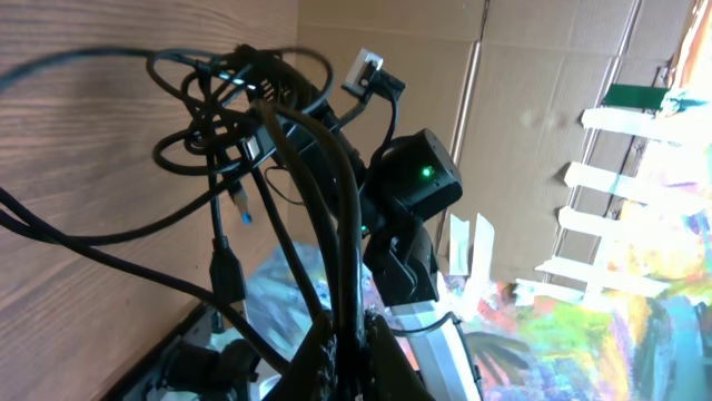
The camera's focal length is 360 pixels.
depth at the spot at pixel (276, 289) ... 119.2 centimetres
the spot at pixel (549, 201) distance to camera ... 92.5 centimetres
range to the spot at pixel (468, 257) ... 102.4 centimetres
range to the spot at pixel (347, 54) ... 90.3 centimetres
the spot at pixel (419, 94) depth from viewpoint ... 89.9 centimetres
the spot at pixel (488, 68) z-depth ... 85.1 centimetres
